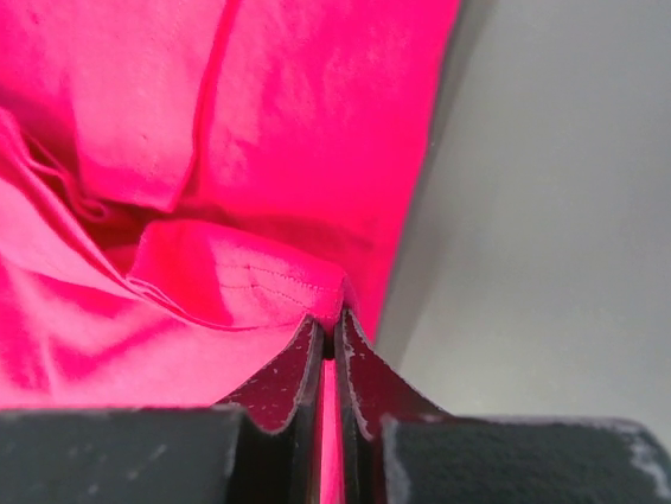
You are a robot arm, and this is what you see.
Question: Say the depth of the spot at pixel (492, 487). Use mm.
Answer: The depth is 30 millimetres.

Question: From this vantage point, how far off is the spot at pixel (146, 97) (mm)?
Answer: The camera is 164 millimetres from the spot at pixel (146, 97).

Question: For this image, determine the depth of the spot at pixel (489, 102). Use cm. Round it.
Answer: Close to 16 centimetres.

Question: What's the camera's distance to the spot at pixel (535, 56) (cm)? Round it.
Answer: Around 15 centimetres.

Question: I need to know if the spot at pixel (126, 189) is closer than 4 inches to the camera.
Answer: no

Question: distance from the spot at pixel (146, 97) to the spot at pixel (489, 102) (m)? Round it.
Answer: Straight line: 0.12 metres.

